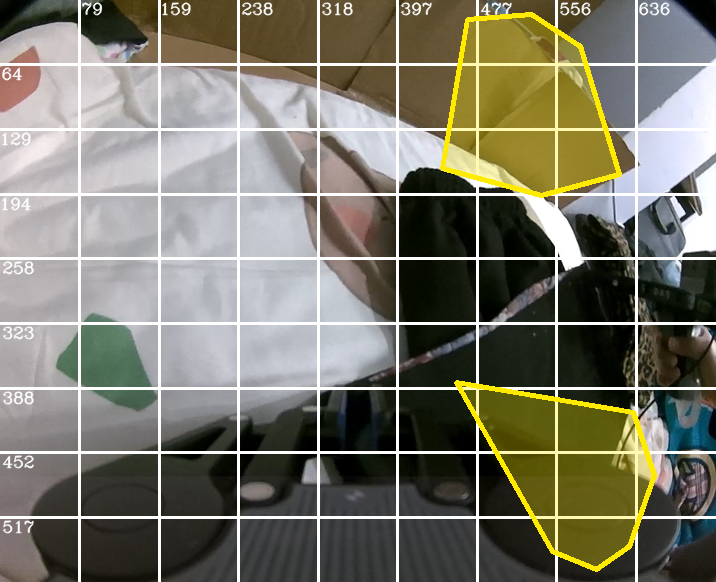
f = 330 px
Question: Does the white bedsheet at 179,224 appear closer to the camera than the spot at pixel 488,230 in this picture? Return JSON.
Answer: {"result": true}

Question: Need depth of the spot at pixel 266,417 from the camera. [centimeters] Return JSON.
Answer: {"result_cm": 15.6}

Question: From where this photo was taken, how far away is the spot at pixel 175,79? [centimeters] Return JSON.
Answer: {"result_cm": 20.0}

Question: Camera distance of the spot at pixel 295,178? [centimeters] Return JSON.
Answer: {"result_cm": 22.3}

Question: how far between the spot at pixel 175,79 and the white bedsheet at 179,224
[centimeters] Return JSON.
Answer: {"result_cm": 16.6}

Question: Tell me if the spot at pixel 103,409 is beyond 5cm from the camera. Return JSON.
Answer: {"result": true}

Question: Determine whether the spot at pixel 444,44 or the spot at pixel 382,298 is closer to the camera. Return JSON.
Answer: {"result": "spot at pixel 382,298"}

